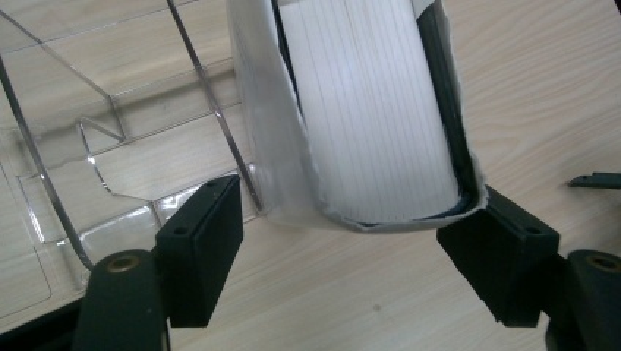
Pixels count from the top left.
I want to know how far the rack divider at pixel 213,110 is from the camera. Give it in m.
Close to 0.280 m.
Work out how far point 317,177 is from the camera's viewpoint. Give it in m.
Point 317,177 sits about 0.074 m away.
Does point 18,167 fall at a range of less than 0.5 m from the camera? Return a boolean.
true
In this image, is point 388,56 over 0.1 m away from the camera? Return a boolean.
false
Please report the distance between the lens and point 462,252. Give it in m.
I'd estimate 0.092 m.
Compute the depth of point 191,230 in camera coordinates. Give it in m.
Its depth is about 0.069 m.
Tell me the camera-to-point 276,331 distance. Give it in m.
Estimated at 0.266 m.
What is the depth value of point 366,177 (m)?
It's about 0.076 m away.
